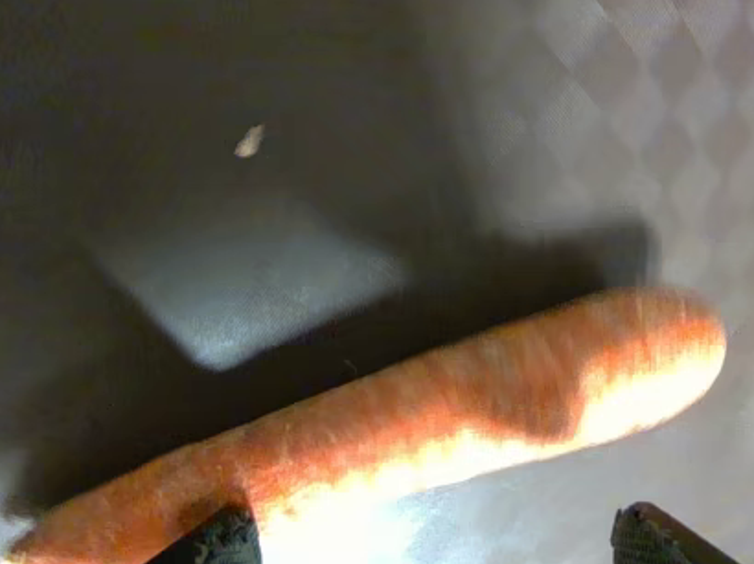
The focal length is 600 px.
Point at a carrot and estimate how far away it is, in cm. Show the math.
Position in the image: (580, 375)
Edges: (342, 387), (380, 498)
Apparent size = sqrt((380 - 342)^2 + (498 - 387)^2) = 117 px
Real size ≈ 2.0 cm
Distance = focal length * real size / apparent size = 600 * 2.0 / 117 = 10.3 cm
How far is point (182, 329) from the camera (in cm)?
9.6
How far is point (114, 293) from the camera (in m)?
0.090
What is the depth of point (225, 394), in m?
0.103
